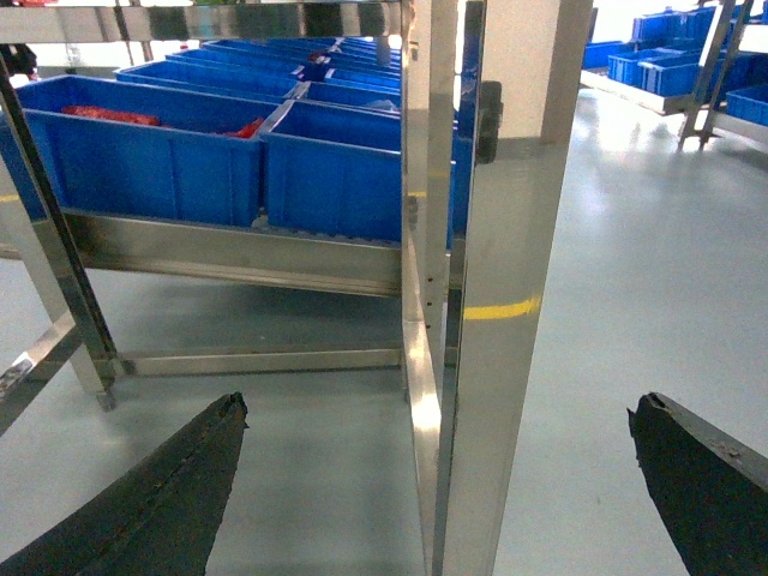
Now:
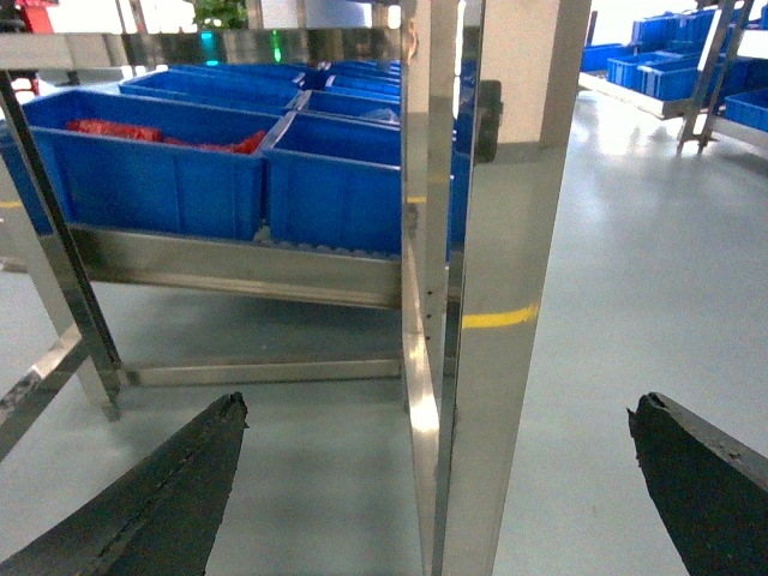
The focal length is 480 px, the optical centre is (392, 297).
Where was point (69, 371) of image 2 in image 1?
[61, 359]
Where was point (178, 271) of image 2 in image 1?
[174, 258]
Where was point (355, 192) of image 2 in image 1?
[355, 178]
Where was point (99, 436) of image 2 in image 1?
[92, 426]
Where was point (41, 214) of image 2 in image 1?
[35, 199]
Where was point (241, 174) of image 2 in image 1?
[239, 159]
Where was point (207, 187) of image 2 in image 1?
[203, 172]
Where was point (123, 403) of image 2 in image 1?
[118, 393]
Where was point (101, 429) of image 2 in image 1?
[95, 418]
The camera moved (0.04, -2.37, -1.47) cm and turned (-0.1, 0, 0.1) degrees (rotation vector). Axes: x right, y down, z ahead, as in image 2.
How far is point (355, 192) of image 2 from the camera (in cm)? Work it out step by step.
Match in image 1: (355, 178)
Lens distortion: small
Corrected for the turn = (355, 178) rotated by (0.1, 0, -0.1) degrees = (355, 177)
Shift in y = 177 - 192 = -15 px
Pixels from centre = 177 - 297 = -120 px
Depth = (focal length · move down - pixels from centre · move ahead) / shift = (480 · (-2.37) - (-120) · (-1.47)) / (-15) = (-1137.6 - 176.4) / (-15) = -1314 / (-15) = 87.6 cm
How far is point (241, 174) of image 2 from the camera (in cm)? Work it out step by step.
Match in image 1: (239, 159)
Lens distortion: small
Corrected for the turn = (239, 159) rotated by (0.1, 0, -0.1) degrees = (239, 158)
Shift in y = 158 - 174 = -16 px
Pixels from centre = 158 - 297 = -139 px
Depth = (focal length · move down - pixels from centre · move ahead) / shift = (480 · (-2.37) - (-139) · (-1.47)) / (-16) = (-1137.6 - 204.33) / (-16) = -1341.93 / (-16) = 83.9 cm
